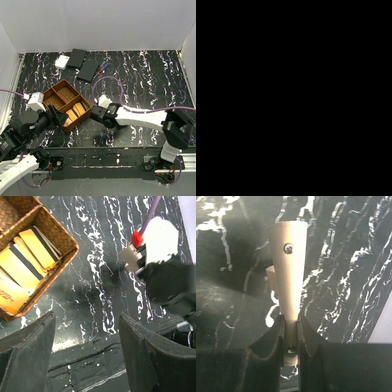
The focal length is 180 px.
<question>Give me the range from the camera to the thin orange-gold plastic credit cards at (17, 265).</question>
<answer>From the look of it, the thin orange-gold plastic credit cards at (17, 265) is 0.344 m from the camera.</answer>
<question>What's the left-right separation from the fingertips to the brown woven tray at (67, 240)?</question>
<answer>The horizontal offset in the image from the tool tip to the brown woven tray at (67, 240) is 0.042 m left.</answer>
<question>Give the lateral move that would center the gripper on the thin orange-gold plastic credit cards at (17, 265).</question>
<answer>The lateral shift required before the jaws line up with the thin orange-gold plastic credit cards at (17, 265) is 0.138 m left.</answer>
